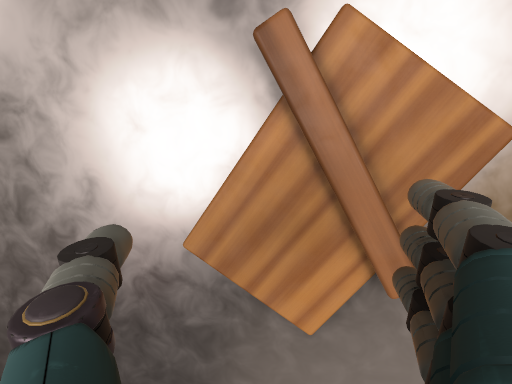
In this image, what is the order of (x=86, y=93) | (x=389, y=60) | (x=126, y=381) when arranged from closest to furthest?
1. (x=389, y=60)
2. (x=86, y=93)
3. (x=126, y=381)

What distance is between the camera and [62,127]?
1.308 ft

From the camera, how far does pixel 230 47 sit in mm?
335

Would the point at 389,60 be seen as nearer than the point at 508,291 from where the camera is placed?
No

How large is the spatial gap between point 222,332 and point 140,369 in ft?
0.674

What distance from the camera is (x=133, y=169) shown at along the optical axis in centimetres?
39.9

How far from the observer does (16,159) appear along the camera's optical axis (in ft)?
1.396

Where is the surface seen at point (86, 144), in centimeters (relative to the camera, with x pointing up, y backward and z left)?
(7.5, -40.0, 26.7)

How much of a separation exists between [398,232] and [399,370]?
0.263 metres

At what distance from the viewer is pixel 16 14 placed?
365 mm

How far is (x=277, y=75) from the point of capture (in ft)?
0.993

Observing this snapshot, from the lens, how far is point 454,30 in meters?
0.296

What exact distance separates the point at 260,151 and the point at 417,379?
1.490ft

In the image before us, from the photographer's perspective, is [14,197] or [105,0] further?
[14,197]

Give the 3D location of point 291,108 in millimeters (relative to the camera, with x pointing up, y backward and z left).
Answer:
(103, -312, -44)

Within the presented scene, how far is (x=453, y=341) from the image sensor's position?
70 mm

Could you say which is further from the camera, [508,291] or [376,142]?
[376,142]

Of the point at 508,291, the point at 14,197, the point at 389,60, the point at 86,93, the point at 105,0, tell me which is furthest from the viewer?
the point at 14,197

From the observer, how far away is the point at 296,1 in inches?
12.25

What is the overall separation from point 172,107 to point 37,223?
0.334 m

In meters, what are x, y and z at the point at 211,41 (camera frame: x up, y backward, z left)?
(0.199, -0.336, 0.059)

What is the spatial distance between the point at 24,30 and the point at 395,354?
2.473 feet

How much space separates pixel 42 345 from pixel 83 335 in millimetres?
12
